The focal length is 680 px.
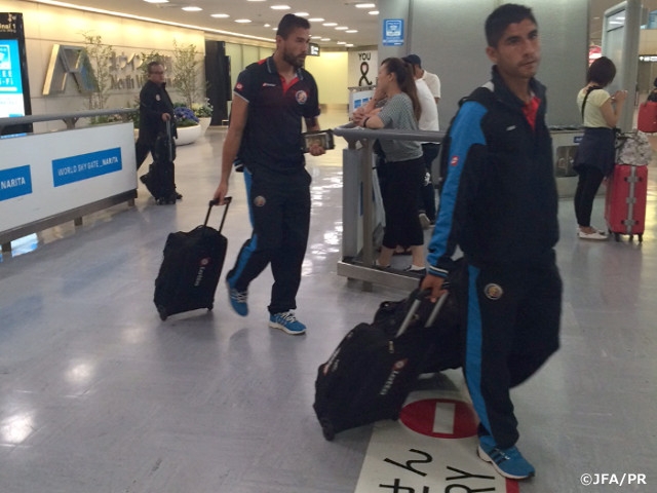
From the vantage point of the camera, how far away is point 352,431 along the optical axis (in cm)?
265

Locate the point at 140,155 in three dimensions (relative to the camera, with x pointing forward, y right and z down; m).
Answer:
(8.00, -2.21, -1.06)

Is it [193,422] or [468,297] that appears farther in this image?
[193,422]

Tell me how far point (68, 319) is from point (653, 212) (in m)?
5.77

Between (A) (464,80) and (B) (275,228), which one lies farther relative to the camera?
(A) (464,80)

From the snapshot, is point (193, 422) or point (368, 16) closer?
point (193, 422)

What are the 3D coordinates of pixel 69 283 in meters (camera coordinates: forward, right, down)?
(4.65, -1.76, 0.26)

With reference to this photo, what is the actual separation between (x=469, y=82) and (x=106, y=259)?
537 cm

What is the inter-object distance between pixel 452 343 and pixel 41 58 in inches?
530

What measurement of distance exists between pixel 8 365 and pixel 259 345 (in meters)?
1.22

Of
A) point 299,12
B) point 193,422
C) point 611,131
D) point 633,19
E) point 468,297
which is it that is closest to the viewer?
point 468,297

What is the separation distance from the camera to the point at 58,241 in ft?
19.2

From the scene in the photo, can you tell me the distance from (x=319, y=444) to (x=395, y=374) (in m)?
0.40

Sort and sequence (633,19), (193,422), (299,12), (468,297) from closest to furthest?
(468,297) < (193,422) < (633,19) < (299,12)

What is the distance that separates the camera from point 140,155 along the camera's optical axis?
8.00 meters

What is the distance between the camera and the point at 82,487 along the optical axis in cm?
231

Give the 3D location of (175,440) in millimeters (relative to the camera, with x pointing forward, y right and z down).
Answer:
(2609, -586, 739)

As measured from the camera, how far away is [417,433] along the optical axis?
104 inches

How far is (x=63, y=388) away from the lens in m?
3.07

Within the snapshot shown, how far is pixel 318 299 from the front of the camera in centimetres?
431

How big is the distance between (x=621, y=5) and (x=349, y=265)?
530cm

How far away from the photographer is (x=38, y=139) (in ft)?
19.3

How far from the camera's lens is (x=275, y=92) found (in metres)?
3.42
